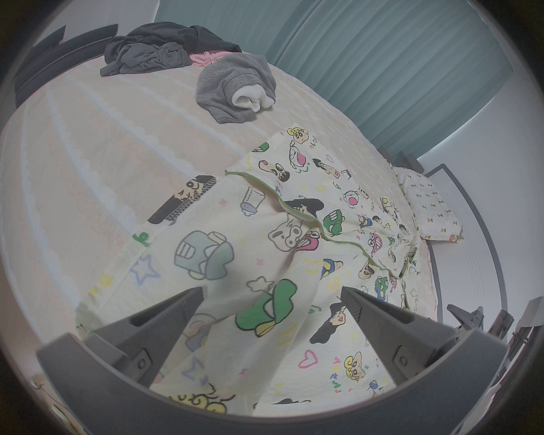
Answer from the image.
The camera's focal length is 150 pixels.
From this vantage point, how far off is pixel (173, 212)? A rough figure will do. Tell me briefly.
The depth of pixel (173, 212) is 11cm.
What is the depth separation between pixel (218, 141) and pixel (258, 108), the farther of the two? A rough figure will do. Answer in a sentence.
Seen from the camera, pixel (258, 108) lies further off than pixel (218, 141) by about 5cm.
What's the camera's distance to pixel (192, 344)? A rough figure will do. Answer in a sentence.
From the look of it, pixel (192, 344) is 7cm from the camera.
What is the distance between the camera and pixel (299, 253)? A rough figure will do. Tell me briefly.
Pixel (299, 253) appears at a camera distance of 14cm.
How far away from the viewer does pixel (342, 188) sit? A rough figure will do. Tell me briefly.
Measured from the camera, pixel (342, 188) is 27cm away.
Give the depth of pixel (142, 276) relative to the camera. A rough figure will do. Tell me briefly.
The distance from the camera to pixel (142, 276) is 8cm.
